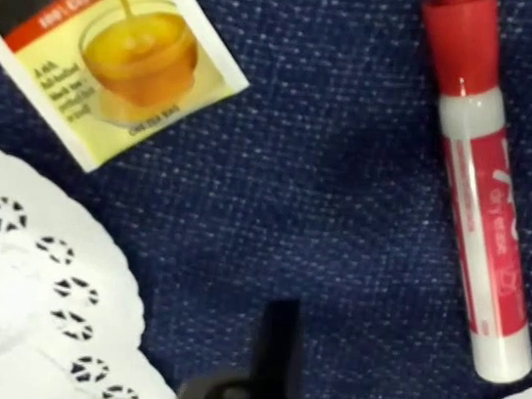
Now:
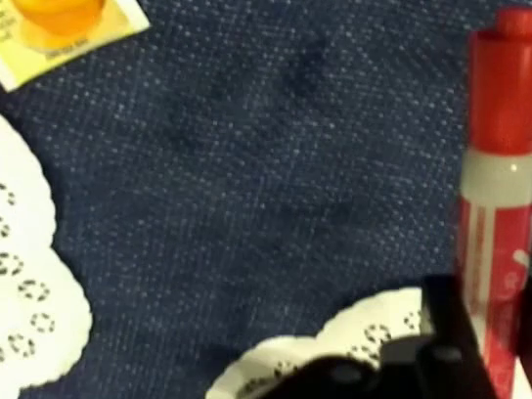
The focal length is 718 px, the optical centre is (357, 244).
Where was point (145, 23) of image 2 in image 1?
[243, 83]
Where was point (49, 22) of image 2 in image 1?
[132, 90]
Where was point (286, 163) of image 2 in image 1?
[412, 237]
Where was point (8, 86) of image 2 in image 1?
[86, 167]
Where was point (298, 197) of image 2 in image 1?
[427, 276]
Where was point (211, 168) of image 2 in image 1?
[323, 248]
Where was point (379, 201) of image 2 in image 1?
[527, 276]
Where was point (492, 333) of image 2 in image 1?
moved
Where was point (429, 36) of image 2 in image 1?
out of view
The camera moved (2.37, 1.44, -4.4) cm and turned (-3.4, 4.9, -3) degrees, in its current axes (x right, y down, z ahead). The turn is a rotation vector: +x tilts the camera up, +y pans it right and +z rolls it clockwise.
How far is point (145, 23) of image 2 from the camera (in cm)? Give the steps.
Match in image 1: (243, 83)
Lens distortion: small
With the camera's turn undone = (243, 83) rotated by (3.4, -4.9, 3) degrees = (187, 27)
Parallax in x = 187 - 145 = 42 px
Pixels from centre = 187 - 357 = -170 px
Depth = (focal length * move right - pixels from centre * move ahead) / parallax = (718 * 2.37 - (-170) * (-4.4)) / 42 = (1701.66 - 748) / 42 = 953.66 / 42 = 22.7 cm
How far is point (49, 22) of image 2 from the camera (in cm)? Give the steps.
Match in image 1: (132, 90)
Lens distortion: small
With the camera's turn undone = (132, 90) rotated by (3.4, -4.9, 3) degrees = (68, 25)
Parallax in x = 68 - 49 = 19 px
Pixels from centre = 68 - 357 = -289 px
Depth = (focal length * move right - pixels from centre * move ahead) / parallax = (718 * 2.37 - (-289) * (-4.4)) / 19 = (1701.66 - 1271.6) / 19 = 430.06 / 19 = 22.6 cm
